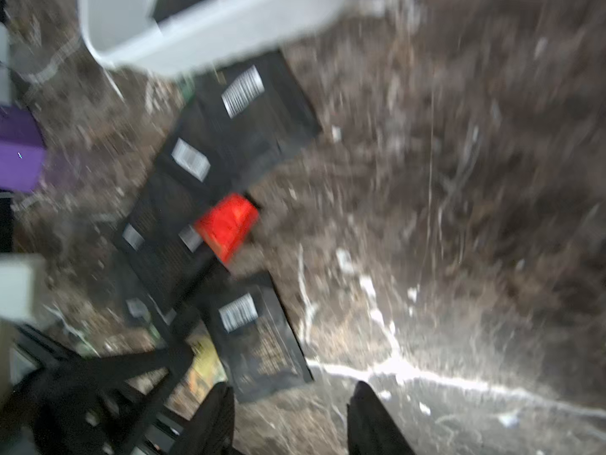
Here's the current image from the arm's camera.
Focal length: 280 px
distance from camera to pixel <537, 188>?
15.4 centimeters

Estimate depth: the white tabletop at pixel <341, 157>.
This photo doesn't show any white tabletop.

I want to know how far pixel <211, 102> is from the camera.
23.6 centimeters

